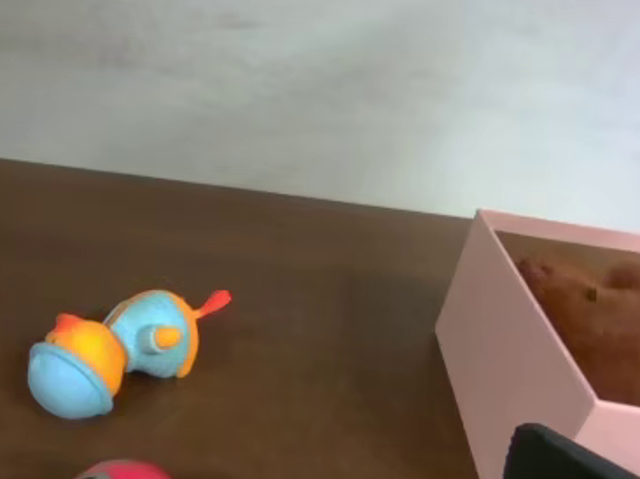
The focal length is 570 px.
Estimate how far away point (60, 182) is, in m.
0.59
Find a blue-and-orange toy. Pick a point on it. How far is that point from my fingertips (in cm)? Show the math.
Where the fingertips would meet: at (234, 457), depth ≈ 9.5 cm
Blue-and-orange toy: at (144, 341), depth ≈ 33.0 cm
Ahead = object depth - fingertip depth = 33.0 - 9.5 = 23.5 cm
Right of the fingertips ≈ -5.5 cm
Down from the fingertips ≈ 1.6 cm
Straight-line distance = √(ahead² + right² + down²) = √(23.5² + (-5.5)² + 1.6²) = 24.2 cm
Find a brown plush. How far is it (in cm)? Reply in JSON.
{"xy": [630, 331], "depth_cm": 32.4}
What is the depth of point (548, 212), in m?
0.62
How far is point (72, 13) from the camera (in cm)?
55.7
